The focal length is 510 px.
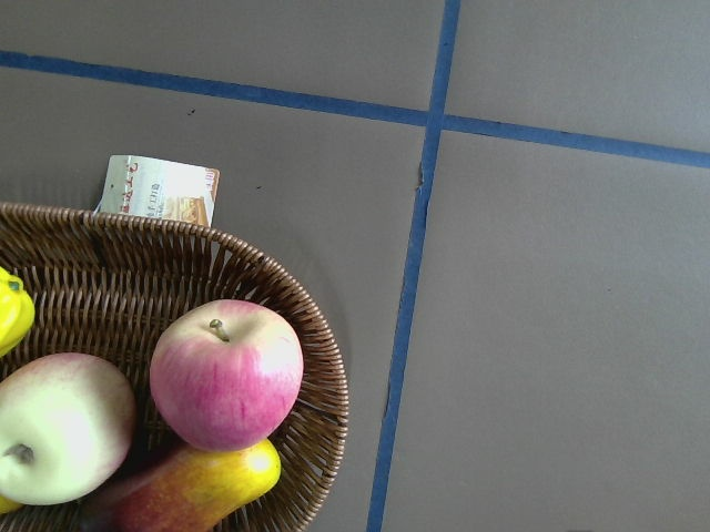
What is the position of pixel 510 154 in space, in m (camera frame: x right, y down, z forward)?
(0.103, -0.073, 0.342)

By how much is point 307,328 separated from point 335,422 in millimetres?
60

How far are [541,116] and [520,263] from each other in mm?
98

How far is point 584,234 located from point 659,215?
0.053m

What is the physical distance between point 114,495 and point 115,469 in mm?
15

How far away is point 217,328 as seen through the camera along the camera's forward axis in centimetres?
27.9

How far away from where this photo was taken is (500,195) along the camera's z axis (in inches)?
13.54

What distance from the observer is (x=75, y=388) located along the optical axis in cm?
28.2

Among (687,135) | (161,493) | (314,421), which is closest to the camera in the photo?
(161,493)

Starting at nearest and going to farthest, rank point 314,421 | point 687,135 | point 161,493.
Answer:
point 161,493 → point 314,421 → point 687,135

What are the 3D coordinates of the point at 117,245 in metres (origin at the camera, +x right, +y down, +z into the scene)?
(-0.145, -0.011, 0.312)

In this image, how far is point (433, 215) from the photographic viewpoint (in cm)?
34.4

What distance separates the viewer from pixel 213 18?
0.331 meters

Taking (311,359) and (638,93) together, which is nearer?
(311,359)

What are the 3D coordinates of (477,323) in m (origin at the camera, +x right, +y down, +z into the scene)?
(0.083, 0.040, 0.349)

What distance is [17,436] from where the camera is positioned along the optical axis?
26.7 centimetres

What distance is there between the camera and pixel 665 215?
0.348 meters

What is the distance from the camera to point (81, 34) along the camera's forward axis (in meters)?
0.330

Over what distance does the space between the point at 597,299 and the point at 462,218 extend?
4.28 inches

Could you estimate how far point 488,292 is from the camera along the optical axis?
34.8 centimetres

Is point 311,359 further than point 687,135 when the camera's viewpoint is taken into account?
No

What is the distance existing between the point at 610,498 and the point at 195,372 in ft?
0.984
